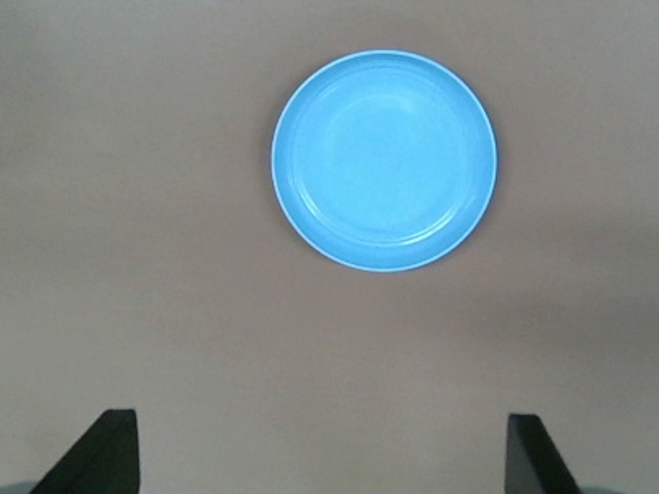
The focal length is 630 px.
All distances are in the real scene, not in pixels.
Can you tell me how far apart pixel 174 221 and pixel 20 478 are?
0.356m

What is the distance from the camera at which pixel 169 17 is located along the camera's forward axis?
0.554 m

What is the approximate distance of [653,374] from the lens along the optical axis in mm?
614

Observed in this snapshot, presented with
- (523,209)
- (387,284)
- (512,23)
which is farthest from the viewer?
(387,284)

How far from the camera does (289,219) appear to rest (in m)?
0.579

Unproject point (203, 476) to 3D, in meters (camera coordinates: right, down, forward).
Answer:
(-0.135, 0.247, 0.705)

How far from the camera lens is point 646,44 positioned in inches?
20.35

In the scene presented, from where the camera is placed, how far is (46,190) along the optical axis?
0.619 metres

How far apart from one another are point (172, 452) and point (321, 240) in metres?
0.297

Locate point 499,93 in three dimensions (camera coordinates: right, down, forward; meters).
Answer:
(0.152, -0.138, 0.543)

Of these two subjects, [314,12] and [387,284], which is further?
[387,284]

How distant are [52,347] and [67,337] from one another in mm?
20

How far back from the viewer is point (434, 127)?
0.553m

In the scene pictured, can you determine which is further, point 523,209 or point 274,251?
point 274,251

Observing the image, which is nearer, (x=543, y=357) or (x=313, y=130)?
(x=313, y=130)

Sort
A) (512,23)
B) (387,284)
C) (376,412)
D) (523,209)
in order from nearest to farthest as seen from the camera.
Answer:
(512,23) → (523,209) → (387,284) → (376,412)

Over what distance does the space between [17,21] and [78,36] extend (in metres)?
0.058

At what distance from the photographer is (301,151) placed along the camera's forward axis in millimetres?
570

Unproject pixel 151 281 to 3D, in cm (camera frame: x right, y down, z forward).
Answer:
(-17.5, 3.2, 63.7)

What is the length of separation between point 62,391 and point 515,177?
515 mm

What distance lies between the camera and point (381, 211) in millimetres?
585

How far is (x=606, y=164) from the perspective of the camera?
55.3 cm

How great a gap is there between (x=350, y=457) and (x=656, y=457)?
0.318 meters
